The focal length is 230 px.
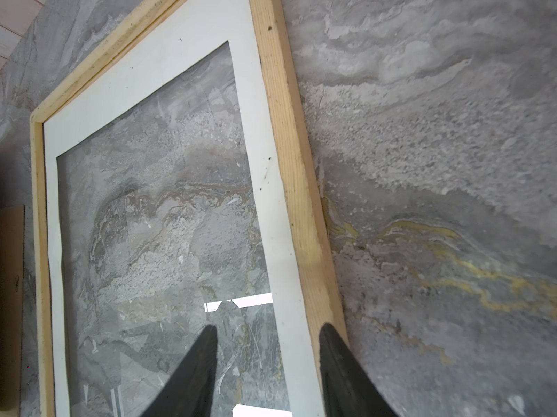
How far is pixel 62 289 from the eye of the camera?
0.262 m

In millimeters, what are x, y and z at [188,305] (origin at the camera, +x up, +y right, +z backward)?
(-71, -70, -180)

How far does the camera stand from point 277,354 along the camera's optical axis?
0.482 feet

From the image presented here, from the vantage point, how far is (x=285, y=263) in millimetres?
146

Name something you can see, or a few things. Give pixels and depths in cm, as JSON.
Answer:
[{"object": "white mat", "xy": [152, 65], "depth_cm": 20.6}]

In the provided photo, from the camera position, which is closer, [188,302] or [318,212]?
[318,212]

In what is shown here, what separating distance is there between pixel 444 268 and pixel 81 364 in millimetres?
344

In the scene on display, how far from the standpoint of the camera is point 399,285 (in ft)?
0.396

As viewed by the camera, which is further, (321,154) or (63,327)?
(63,327)

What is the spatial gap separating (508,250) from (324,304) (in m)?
0.082

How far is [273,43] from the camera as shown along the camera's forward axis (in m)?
0.134

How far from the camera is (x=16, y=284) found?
32.1 centimetres

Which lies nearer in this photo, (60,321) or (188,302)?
(188,302)

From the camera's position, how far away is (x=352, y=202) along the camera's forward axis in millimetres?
131

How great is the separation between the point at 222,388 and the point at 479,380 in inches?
5.81

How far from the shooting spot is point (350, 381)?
2.60 inches

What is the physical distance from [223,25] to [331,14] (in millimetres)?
83

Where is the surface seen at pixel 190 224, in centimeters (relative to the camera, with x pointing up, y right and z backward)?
(-1.2, -6.9, -18.1)
